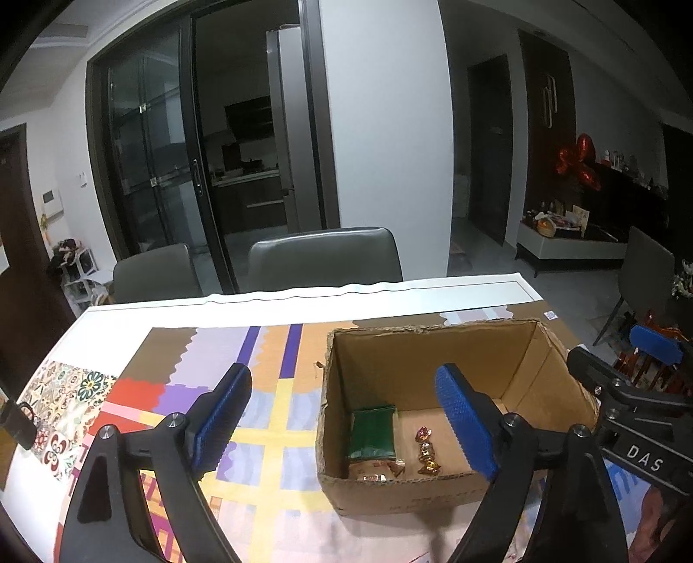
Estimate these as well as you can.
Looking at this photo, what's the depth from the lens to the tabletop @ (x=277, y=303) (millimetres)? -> ~593 mm
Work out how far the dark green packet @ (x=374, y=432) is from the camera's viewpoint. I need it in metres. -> ~0.290 m
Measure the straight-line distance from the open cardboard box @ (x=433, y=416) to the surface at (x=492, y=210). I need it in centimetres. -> ~307.3 cm
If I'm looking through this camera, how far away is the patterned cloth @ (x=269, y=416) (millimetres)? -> ~344 mm
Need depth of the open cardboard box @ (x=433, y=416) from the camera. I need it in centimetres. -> ~31.4 cm
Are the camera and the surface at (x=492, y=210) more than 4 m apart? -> No
